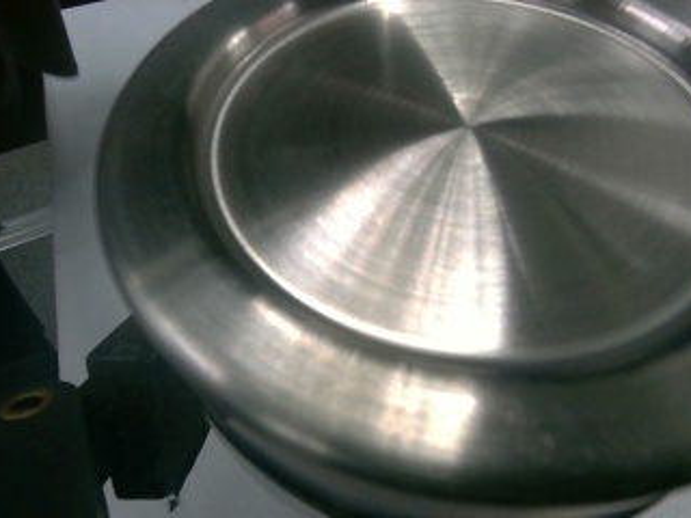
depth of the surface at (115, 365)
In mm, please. 69 mm
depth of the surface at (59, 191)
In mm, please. 260 mm
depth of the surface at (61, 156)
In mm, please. 276 mm
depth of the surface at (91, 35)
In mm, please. 346 mm
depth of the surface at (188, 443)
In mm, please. 77 mm
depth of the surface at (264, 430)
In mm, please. 60 mm
